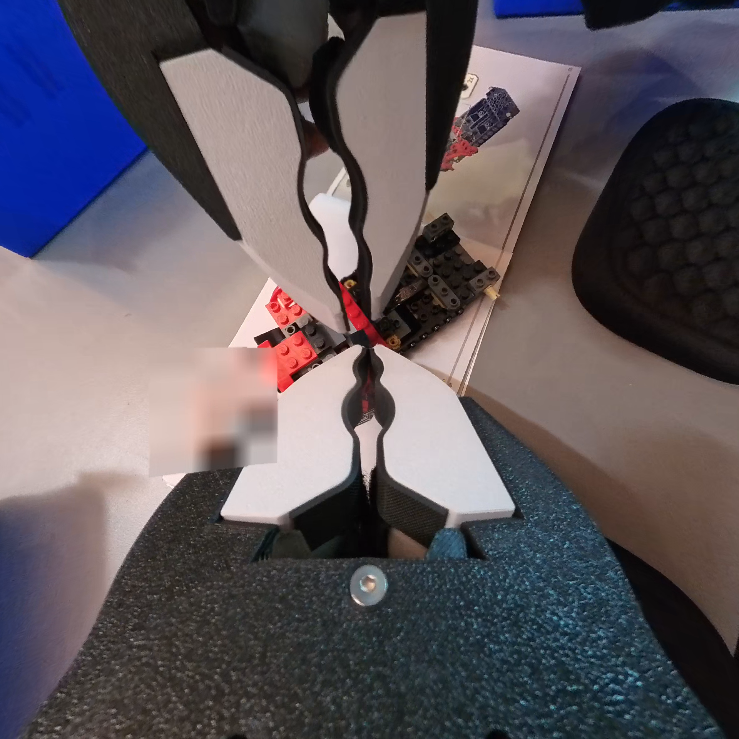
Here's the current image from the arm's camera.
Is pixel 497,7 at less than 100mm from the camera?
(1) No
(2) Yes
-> 1
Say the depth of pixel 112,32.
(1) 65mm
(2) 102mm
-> 1
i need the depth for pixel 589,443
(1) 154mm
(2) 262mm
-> 1
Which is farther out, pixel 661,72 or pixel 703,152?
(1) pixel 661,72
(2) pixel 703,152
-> 1
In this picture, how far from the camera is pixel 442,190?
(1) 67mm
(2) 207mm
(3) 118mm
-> 2
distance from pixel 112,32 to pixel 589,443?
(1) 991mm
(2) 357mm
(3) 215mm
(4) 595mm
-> 3
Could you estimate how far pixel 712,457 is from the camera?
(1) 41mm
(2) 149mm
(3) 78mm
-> 2
